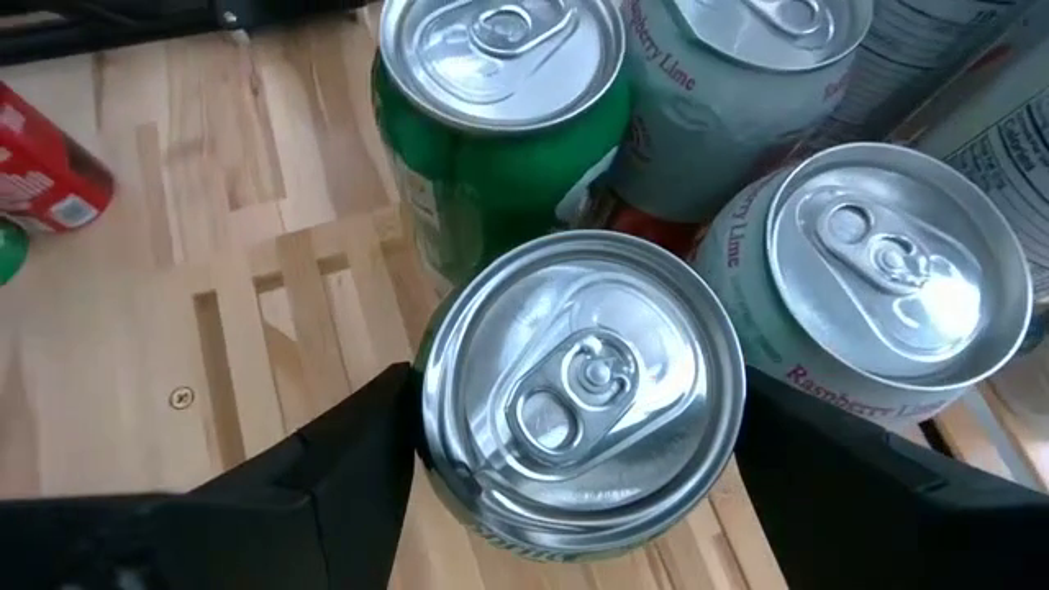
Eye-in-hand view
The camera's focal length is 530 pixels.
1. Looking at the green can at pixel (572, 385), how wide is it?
Roughly 0.054 m.
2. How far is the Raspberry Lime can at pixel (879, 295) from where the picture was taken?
Roughly 0.103 m.
